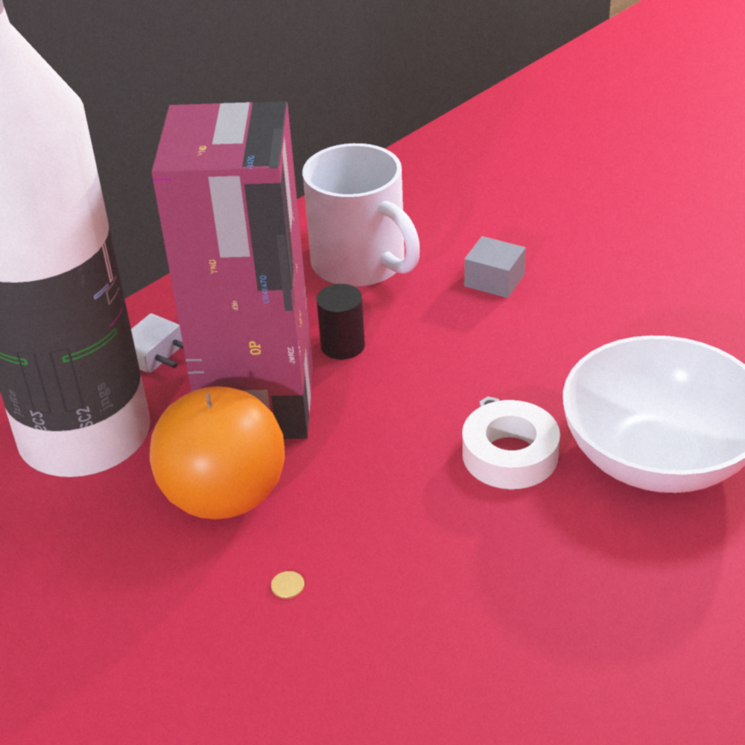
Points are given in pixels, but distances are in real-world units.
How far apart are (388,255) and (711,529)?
31.8 cm

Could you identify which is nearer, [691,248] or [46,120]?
[46,120]

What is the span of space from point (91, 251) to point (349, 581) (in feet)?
0.789

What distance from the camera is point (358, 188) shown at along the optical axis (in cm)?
98.5

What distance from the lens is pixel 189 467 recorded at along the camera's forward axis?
29.19 inches

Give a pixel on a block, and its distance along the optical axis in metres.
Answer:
[495,267], 0.930 metres

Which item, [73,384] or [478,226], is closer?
[73,384]

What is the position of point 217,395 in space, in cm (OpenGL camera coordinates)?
(-9.2, -1.3, -76.5)

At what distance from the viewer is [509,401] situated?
0.830m

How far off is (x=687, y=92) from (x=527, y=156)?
17.9 cm

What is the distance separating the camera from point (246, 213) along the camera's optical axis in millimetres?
723

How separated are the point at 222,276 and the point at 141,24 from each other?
0.596 meters

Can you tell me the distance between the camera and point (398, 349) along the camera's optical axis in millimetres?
904

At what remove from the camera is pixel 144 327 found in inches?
35.56

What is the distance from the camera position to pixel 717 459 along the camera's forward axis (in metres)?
0.800

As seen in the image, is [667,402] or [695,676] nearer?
[695,676]

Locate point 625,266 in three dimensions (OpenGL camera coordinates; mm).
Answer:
(189, 79, -965)

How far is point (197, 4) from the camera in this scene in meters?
1.298

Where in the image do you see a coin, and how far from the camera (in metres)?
[287, 585], 0.745 metres
